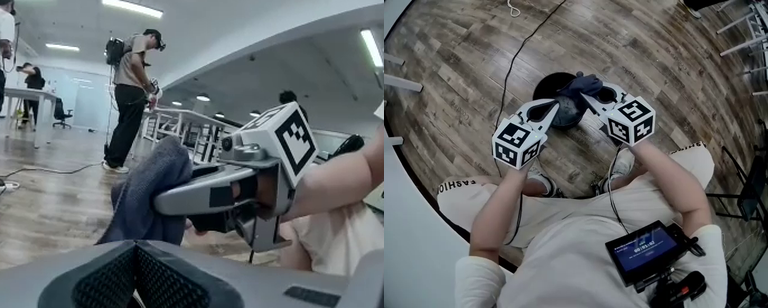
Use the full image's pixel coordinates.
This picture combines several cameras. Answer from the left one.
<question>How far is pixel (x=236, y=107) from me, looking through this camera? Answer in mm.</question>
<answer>Roughly 5619 mm.</answer>
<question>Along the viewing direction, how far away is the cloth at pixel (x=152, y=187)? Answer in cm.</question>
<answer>15.8 cm.</answer>
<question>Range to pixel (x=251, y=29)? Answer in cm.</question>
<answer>Maybe 268.0 cm.</answer>
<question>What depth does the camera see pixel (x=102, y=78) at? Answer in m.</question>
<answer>Somewhere near 4.289 m.</answer>
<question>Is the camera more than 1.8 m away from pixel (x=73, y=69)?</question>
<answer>Yes</answer>
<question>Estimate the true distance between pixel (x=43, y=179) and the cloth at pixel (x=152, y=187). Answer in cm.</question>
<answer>About 129.8 cm.</answer>
